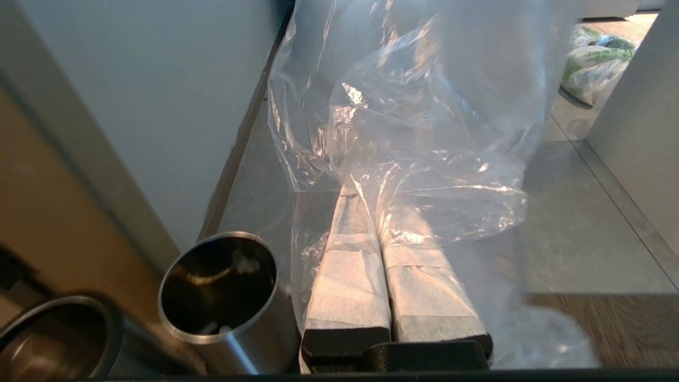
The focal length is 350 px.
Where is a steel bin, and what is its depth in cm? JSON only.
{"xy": [226, 297], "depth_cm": 70.0}
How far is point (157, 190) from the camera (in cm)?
72.3
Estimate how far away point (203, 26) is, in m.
0.943
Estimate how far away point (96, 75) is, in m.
0.539
